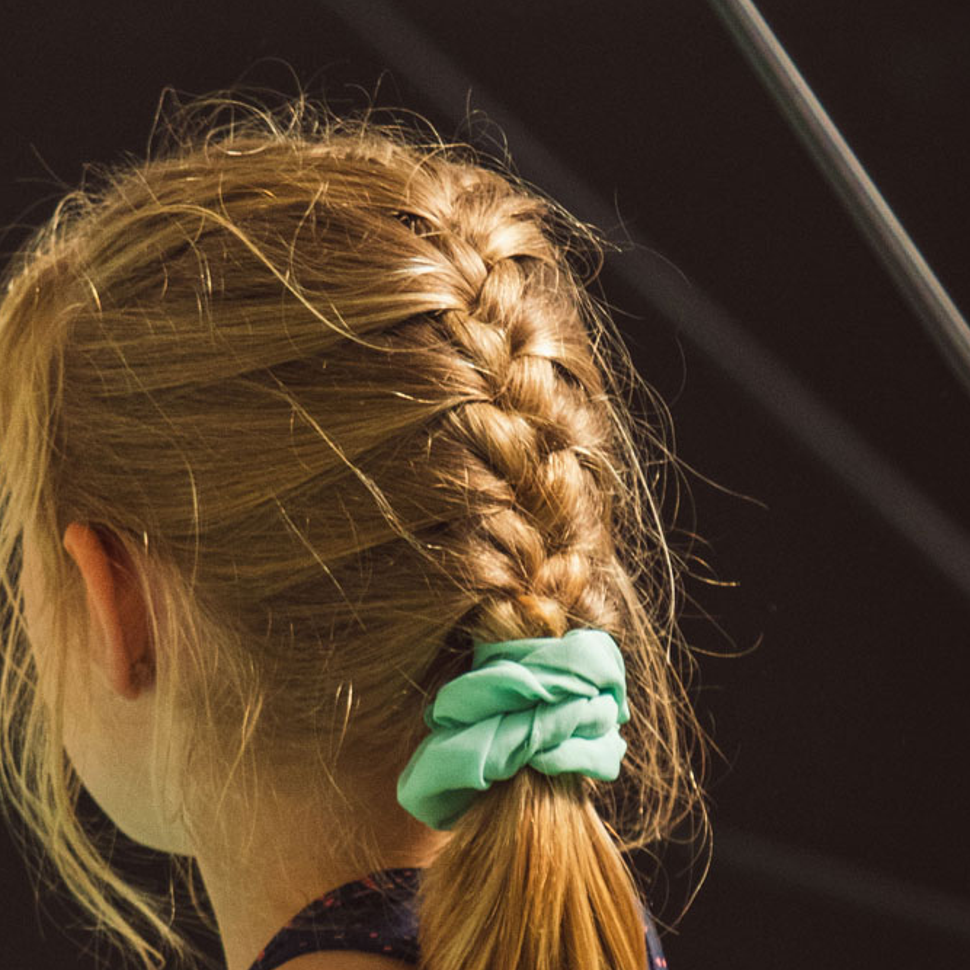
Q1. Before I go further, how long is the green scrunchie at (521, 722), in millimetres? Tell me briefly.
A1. Measured end to end, the green scrunchie at (521, 722) is approximately 75 mm.

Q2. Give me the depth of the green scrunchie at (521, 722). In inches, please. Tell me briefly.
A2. The green scrunchie at (521, 722) sits 59.0 in from the camera.

